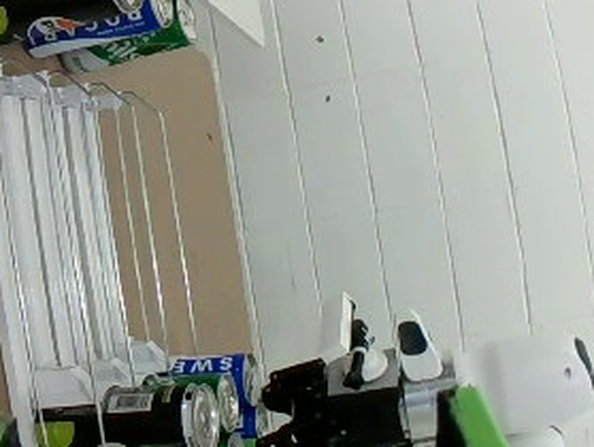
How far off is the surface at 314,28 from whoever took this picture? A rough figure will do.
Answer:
215 cm
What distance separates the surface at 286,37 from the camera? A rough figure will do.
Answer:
216 cm
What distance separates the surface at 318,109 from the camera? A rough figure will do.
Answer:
215 cm
